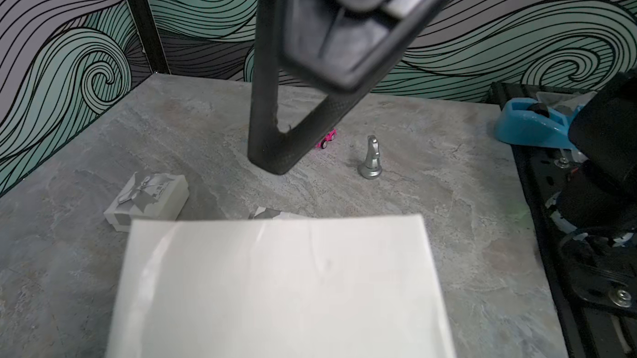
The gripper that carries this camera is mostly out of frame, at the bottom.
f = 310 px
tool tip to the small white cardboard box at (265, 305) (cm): 4
